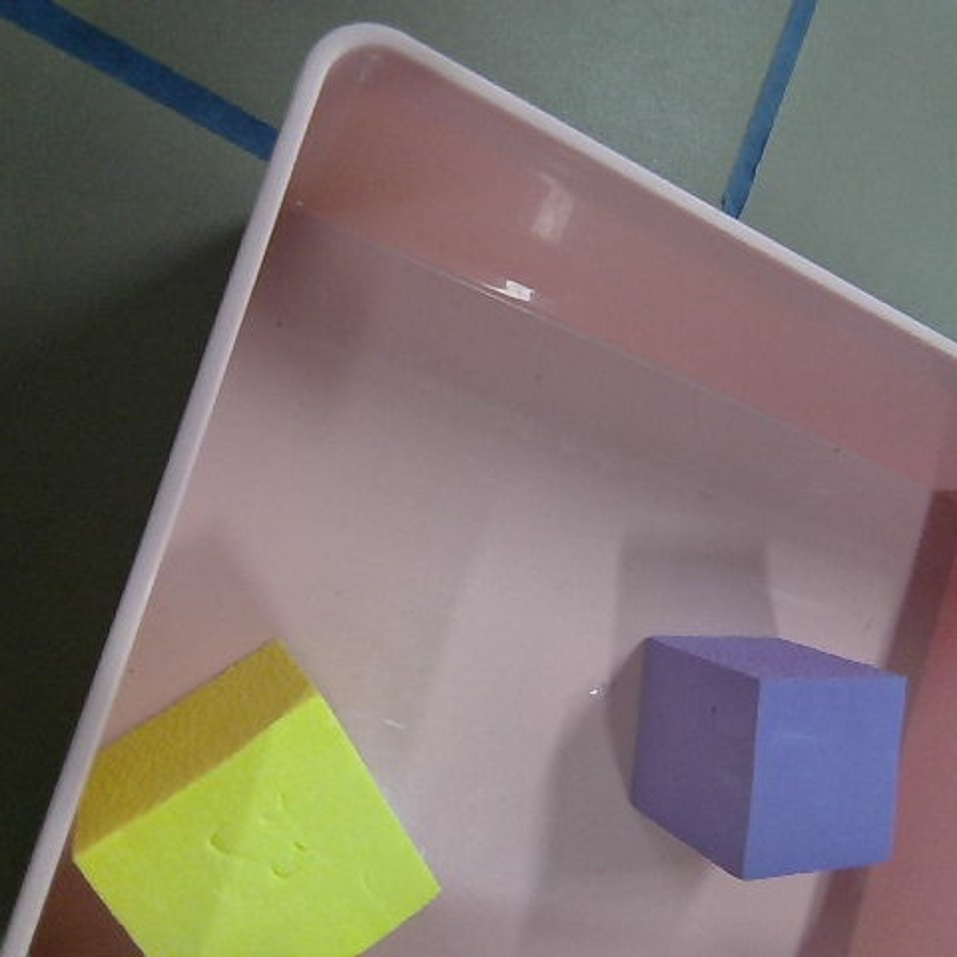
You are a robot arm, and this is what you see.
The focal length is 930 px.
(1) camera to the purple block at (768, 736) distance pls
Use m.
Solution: 0.273 metres
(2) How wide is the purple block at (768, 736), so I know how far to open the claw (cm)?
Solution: 8.3 centimetres
